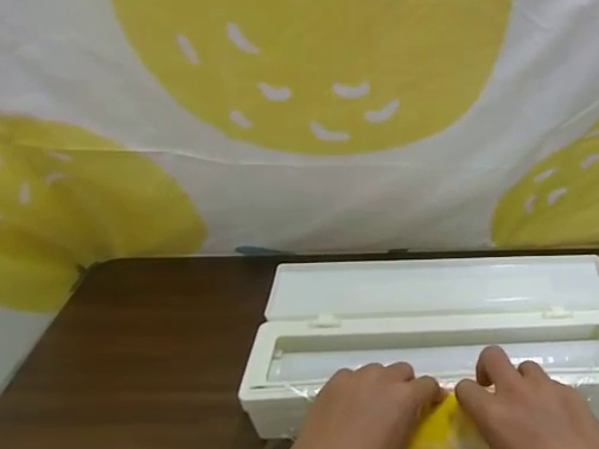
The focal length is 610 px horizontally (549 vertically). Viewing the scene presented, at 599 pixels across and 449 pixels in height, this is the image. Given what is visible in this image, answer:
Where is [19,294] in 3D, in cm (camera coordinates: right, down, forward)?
(-26.3, 7.4, 71.7)

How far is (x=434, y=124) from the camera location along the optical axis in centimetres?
56.9

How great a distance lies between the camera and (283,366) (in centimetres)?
57.6

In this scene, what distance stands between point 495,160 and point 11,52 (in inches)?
17.24

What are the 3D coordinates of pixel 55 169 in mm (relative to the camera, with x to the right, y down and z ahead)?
(-231, -63, 700)

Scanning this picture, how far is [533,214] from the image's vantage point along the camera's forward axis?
0.674 metres

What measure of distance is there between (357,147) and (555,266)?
239 mm

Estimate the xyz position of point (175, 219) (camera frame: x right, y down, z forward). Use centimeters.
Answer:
(-13.1, -0.8, 75.0)

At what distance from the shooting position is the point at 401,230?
0.707 meters

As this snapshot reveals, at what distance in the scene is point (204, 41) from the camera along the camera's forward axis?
1.779ft

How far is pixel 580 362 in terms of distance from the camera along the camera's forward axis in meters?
0.516

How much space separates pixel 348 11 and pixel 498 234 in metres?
0.350

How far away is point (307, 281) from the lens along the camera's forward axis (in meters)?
0.629

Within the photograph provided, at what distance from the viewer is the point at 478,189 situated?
64.3 cm

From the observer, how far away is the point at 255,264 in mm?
823
